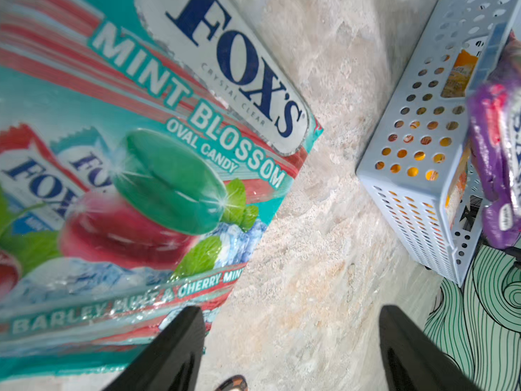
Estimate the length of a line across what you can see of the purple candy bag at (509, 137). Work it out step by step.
True size ≈ 15.3 cm
Endpoints: (502, 53), (518, 233)
Size in the image = √((518 - 502)² + (233 - 53)²) = 181 px
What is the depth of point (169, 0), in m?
0.085
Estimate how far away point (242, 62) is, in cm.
10.8
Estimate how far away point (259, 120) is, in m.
0.120
